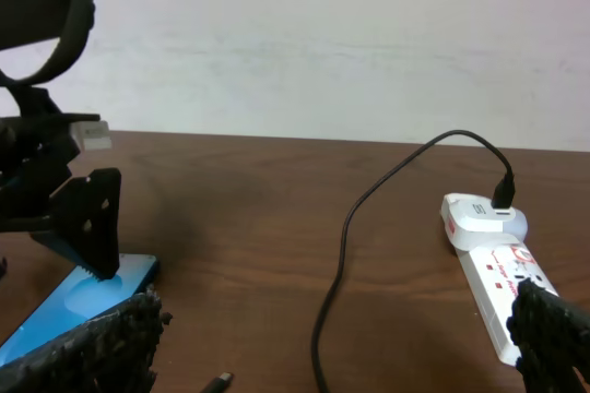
- the socket at [498, 272] forward separation from the jaw tips along the gripper's pointing direction: 181 mm.
- the socket at [498, 272] offset left or right of the jaws: Right: 150 mm.
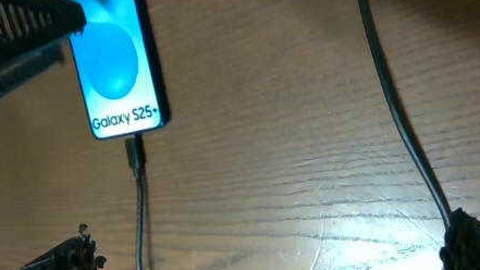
- the charger at [136, 154] forward separation from the jaw tips along the gripper's pointing direction: 161 mm.
- the charger at [136, 154] offset left or right of the jaws: Left: 90 mm.
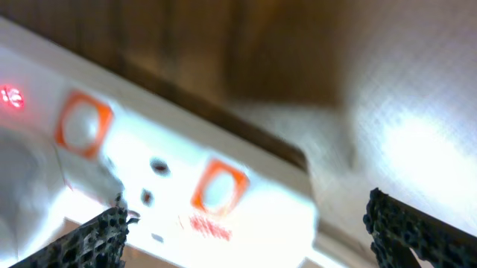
- the red light at [11, 97] forward separation from the jaw tips along the gripper's pointing direction: 8 mm.
- the red light at [11, 97] offset left or right of the jaws: Left: 77 mm.
